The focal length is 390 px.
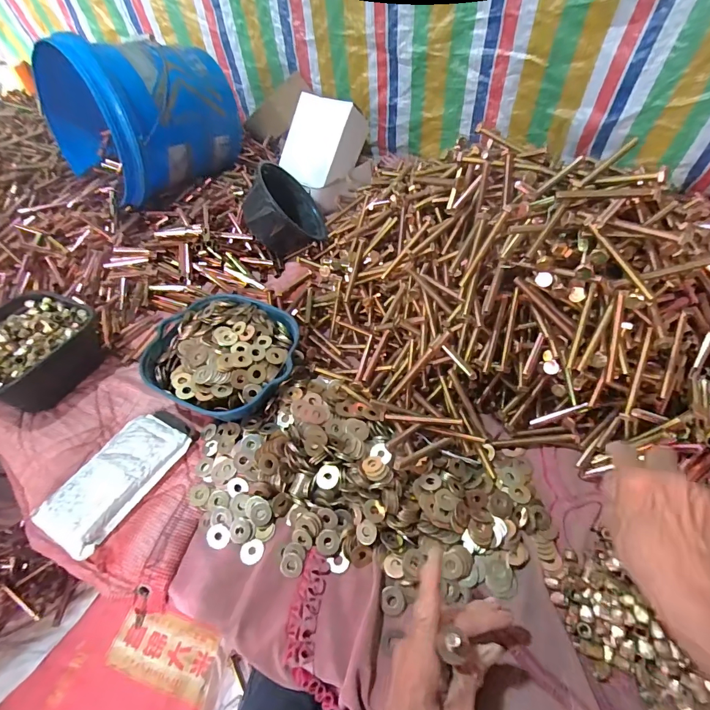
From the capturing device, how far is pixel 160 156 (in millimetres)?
706

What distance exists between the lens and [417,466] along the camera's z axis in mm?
451

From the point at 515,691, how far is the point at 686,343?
416 mm

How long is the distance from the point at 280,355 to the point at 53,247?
0.55 m

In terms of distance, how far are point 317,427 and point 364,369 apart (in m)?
0.11

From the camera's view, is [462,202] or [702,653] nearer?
[702,653]

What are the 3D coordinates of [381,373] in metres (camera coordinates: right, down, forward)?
(0.036, 0.025, 0.545)

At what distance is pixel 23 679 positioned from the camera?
2.392 ft

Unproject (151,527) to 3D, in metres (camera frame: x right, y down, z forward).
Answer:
(-0.233, 0.198, 0.446)

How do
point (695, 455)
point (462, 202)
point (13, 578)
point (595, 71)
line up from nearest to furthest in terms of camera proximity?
point (695, 455), point (462, 202), point (595, 71), point (13, 578)

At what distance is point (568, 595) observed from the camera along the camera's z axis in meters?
0.39

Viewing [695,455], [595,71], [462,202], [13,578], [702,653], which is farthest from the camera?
[13,578]

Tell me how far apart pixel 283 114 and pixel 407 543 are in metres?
0.95

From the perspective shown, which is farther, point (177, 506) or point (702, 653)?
point (177, 506)

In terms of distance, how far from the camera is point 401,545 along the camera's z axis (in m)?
0.42

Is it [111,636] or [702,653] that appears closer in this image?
[702,653]

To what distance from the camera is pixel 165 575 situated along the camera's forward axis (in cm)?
41.8

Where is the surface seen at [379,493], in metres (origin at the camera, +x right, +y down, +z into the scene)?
(0.027, 0.156, 0.439)

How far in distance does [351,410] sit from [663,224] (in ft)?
1.41

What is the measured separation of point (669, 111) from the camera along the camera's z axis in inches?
27.47

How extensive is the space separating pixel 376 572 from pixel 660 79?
90.6 cm

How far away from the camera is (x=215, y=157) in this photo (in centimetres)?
80.4

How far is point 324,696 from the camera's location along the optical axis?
14.83 inches
